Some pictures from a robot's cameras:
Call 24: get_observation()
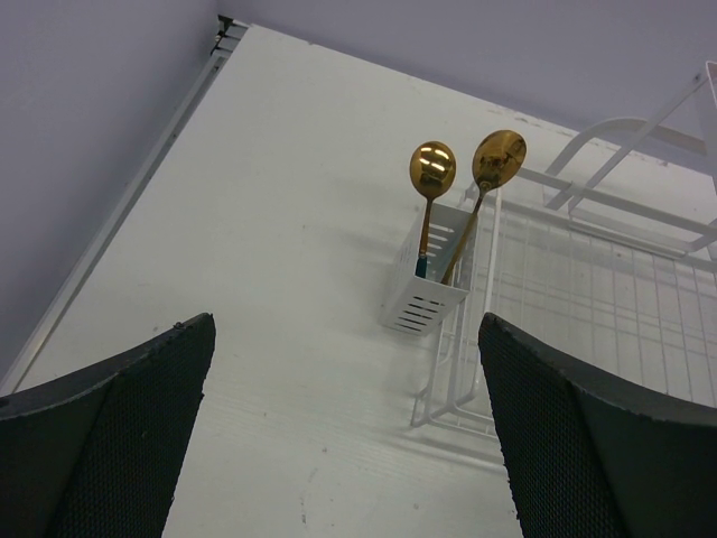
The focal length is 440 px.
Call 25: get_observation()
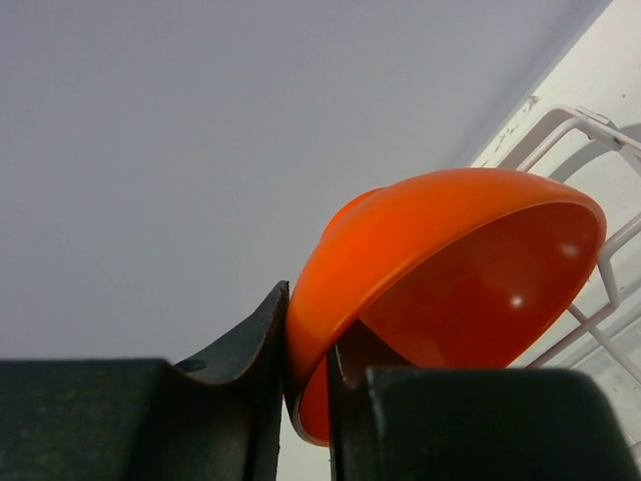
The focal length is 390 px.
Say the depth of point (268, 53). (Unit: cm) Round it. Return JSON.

{"result_cm": 33}

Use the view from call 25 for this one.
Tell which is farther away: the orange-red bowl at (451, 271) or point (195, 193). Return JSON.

{"result": "point (195, 193)"}

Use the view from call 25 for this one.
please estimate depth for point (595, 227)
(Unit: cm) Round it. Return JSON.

{"result_cm": 13}

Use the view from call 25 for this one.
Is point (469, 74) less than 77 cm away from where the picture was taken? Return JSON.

{"result": true}

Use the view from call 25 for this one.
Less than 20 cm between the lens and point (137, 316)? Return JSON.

{"result": false}

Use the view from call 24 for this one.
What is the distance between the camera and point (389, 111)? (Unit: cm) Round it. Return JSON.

{"result_cm": 60}

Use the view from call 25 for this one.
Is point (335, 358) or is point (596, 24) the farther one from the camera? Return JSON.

{"result": "point (596, 24)"}

